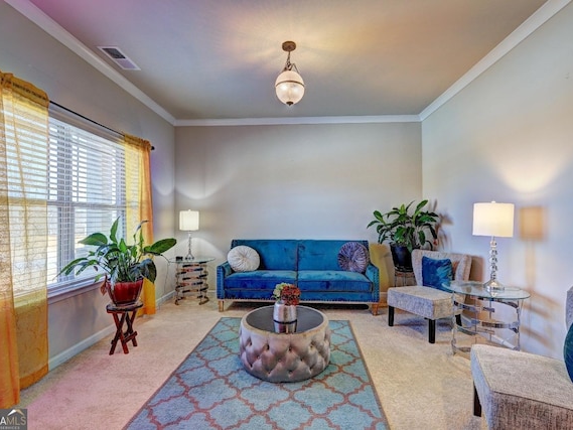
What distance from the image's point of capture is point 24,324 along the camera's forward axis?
215 cm

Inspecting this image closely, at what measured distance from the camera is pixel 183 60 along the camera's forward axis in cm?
302

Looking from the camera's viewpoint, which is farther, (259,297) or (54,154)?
(259,297)

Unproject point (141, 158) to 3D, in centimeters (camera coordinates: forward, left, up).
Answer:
(376, 186, 72)

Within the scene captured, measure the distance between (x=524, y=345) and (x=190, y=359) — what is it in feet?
9.75

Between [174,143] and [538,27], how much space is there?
4705mm

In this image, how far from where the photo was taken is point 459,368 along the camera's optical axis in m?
2.49

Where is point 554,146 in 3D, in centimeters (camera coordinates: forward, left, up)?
(233, -212, 54)

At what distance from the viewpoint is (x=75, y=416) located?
6.17 ft

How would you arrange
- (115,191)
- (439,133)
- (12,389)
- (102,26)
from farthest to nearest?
(439,133), (115,191), (102,26), (12,389)

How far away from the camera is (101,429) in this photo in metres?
1.76

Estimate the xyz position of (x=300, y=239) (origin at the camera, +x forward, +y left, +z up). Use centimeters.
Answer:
(480, -23, -40)

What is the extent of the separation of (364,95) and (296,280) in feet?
8.62

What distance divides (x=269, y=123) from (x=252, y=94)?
40.4 inches

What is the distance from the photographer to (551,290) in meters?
2.36

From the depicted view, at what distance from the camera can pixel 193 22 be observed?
95.5 inches

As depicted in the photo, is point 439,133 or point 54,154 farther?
point 439,133

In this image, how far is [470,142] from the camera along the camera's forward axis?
3.42 m

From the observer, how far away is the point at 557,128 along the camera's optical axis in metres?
2.30

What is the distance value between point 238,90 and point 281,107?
796 millimetres

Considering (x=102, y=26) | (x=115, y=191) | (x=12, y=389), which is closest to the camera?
(x=12, y=389)

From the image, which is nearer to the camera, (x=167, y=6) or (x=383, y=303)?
(x=167, y=6)

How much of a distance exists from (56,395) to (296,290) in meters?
1.91
